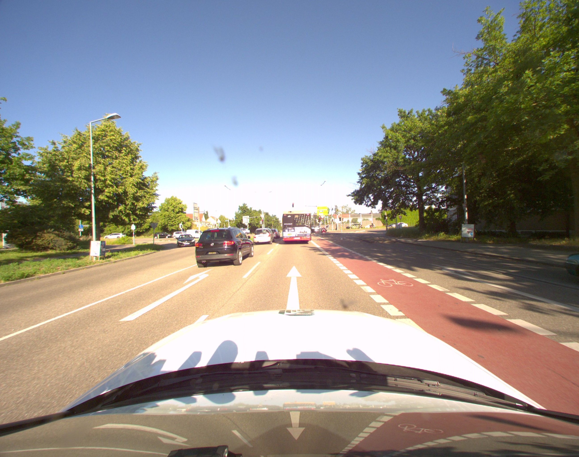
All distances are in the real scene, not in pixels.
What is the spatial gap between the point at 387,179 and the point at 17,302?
26237mm

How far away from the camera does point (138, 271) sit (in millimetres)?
9277

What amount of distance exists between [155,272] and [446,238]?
736 inches

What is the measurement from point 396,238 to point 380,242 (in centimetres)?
250

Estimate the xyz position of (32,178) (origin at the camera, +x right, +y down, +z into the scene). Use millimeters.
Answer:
(-16802, -3093, 13933)

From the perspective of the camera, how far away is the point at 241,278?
674 centimetres

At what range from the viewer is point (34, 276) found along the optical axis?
897 centimetres

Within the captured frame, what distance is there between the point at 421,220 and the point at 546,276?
16.1m

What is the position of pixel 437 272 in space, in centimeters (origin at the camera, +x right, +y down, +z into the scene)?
(474, 146, 712)

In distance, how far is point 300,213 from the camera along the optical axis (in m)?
19.0

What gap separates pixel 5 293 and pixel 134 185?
10090mm

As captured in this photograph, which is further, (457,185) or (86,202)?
(457,185)

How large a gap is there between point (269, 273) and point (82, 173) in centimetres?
1326

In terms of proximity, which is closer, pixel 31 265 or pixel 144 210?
pixel 31 265

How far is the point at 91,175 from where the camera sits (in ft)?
42.3

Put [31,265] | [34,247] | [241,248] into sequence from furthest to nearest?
1. [34,247]
2. [31,265]
3. [241,248]

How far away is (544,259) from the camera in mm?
7923

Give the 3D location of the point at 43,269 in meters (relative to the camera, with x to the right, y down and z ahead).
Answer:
(-11.64, 1.92, 10.06)

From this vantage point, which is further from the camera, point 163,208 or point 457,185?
point 163,208

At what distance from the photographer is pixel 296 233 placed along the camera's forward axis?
62.4ft

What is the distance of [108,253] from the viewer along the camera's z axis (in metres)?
15.1

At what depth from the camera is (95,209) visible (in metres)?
16.0

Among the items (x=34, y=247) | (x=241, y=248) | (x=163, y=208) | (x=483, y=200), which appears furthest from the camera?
(x=163, y=208)
